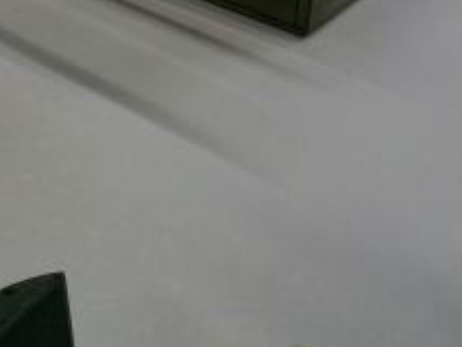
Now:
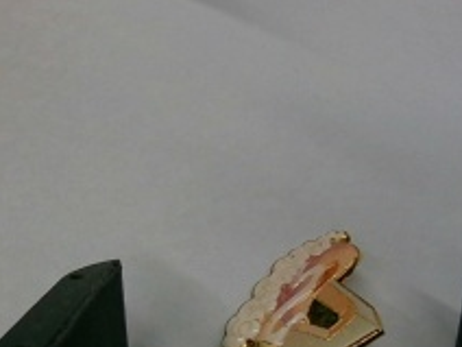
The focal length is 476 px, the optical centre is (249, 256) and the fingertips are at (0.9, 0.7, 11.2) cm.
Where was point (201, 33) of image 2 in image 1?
[193, 169]
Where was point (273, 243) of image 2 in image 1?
out of view
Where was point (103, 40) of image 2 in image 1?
[111, 171]
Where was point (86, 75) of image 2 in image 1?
[94, 201]
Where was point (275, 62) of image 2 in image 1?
[254, 197]
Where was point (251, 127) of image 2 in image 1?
[232, 252]
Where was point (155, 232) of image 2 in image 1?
[148, 341]
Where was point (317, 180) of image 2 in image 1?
[284, 300]
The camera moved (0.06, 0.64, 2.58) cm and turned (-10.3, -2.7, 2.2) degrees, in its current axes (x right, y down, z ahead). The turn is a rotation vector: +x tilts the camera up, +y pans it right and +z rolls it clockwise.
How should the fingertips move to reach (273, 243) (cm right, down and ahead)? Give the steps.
Match in image 1: out of view, so can't triangulate
Depth by eye ≈ 11.6 cm
Right of the camera = (x - centre x) × depth / focal length = (273 - 249) × 11.6 / 476 = 0.6 cm
Down from the camera = (y - centre y) × depth / focal length = (243 - 256) × 11.6 / 476 = -0.3 cm
Offset = (right, down, depth) - fingertips = (0.6, -0.3, 11.6) - (0.9, 0.7, 11.2) = (-0.3, -1.0, 0.4) cm
Is that point where the fingertips would close? maybe
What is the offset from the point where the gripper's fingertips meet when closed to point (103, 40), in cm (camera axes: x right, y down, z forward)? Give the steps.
Match in image 1: (111, 171)
Lens distortion: small
With the camera's turn undone = (111, 171) rotated by (10.3, 2.7, -2.2) degrees = (124, 86)
Shift in y = 86 - 40 = 46 px
Pixels from centre = 86 - 256 = -170 px
Depth = (focal length × move down - pixels from centre × move ahead) / shift = (476 × 0.64 - (-170) × 2.58) / 46 = (304.64 - (-438.6)) / 46 = 743.24 / 46 = 16.2 cm
Right of the camera = (x - centre x) × depth / focal length = (103 - 249) × 16.2 / 476 = -5.0 cm
Down from the camera = (y - centre y) × depth / focal length = (40 - 256) × 16.2 / 476 = -7.4 cm
Offset = (right, down, depth) - fingertips = (-5.0, -7.4, 16.2) - (0.9, 0.7, 11.2) = (-5.9, -8.1, 5.0) cm
Is that point where the fingertips would close? no
